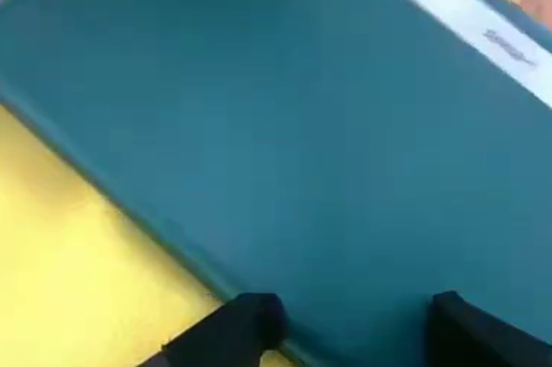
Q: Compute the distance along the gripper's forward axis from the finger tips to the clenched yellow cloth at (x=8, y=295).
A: 1.4 cm
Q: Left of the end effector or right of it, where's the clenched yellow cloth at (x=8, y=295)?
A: left
